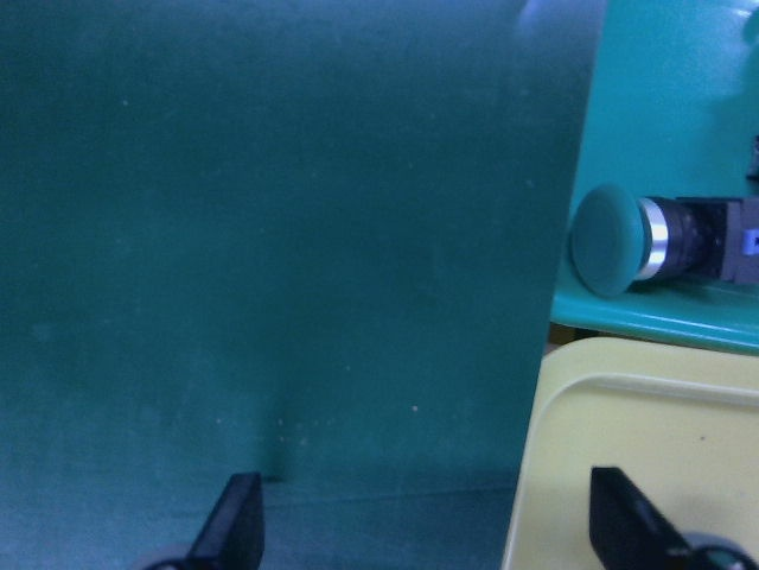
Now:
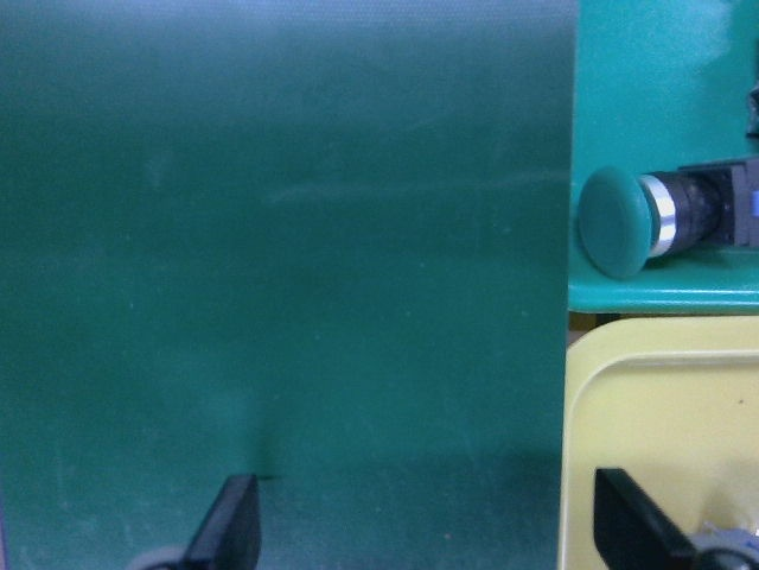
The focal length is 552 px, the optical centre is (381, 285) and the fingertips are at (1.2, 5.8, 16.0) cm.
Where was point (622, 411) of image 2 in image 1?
[585, 430]
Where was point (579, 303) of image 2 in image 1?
[560, 315]
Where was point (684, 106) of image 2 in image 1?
[691, 138]
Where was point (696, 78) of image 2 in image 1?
[706, 113]
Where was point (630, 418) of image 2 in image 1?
[592, 439]
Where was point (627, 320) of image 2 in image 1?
[605, 338]
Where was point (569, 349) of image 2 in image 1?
[544, 359]
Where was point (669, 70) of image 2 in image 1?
[681, 101]
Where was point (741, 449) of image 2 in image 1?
[696, 485]
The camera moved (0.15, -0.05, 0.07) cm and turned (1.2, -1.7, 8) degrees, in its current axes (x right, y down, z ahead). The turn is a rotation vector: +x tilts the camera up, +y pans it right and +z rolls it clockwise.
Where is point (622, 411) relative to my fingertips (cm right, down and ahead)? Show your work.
Same point in image 1: (585, 430)
Lens distortion: small
Corrected for the turn = (585, 430) rotated by (-1.2, 1.7, -8) degrees = (624, 413)
Parallax in x = 624 - 622 = 2 px, too small to triangulate
Depth ~ 22.7 cm
Right of the camera = (x - centre x) * depth / focal length = (622 - 381) * 22.7 / 552 = 9.9 cm
Down from the camera = (y - centre y) * depth / focal length = (411 - 285) * 22.7 / 552 = 5.2 cm
From the fingertips = (right, down, depth) - fingertips = (9.9, 5.2, 22.7) - (1.2, 5.8, 16.0) = (8.7, -0.6, 6.7) cm
Between the fingers? no
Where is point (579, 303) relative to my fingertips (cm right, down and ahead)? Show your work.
Same point in image 1: (560, 315)
Lens distortion: small
Corrected for the turn = (560, 315) rotated by (-1.2, 1.7, -8) degrees = (582, 300)
Parallax in x = 582 - 579 = 3 px, too small to triangulate
Depth ~ 19.5 cm
Right of the camera = (x - centre x) * depth / focal length = (579 - 381) * 19.5 / 552 = 7.0 cm
Down from the camera = (y - centre y) * depth / focal length = (303 - 285) * 19.5 / 552 = 0.6 cm
From the fingertips = (right, down, depth) - fingertips = (7.0, 0.6, 19.5) - (1.2, 5.8, 16.0) = (5.8, -5.2, 3.5) cm
Between the fingers? no
